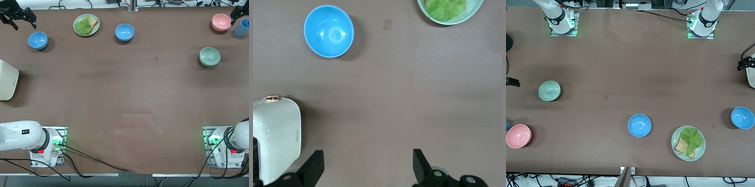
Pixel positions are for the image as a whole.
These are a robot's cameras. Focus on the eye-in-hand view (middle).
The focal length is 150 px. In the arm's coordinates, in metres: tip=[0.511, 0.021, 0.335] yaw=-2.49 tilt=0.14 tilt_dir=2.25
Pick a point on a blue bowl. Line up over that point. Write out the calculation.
Blue bowl: pixel (329, 31)
Going straight down, the gripper lands at: (375, 90)
Gap right in the picture ≈ -0.135 m
Gap up in the picture ≈ 0.186 m
Picture right, in the arm's axes = (cos(yaw), sin(yaw)) = (cos(-2.49), sin(-2.49)) = (-0.795, -0.606)
Picture up, in the arm's axes = (-sin(yaw), cos(yaw)) = (0.606, -0.795)
Move = gap right × picture right + gap up × picture up = -0.135 × (-0.795, -0.606) + 0.186 × (0.606, -0.795) = (0.220, -0.066) m
Target = tip + move = (0.511, 0.021) + (0.220, -0.066) = (0.731, -0.045) m
Length of the move = √(0.220² + (-0.066)²) = 0.230 m
Lined up already (within 0.02 m)? 0.230 ≥ 0.02, so no
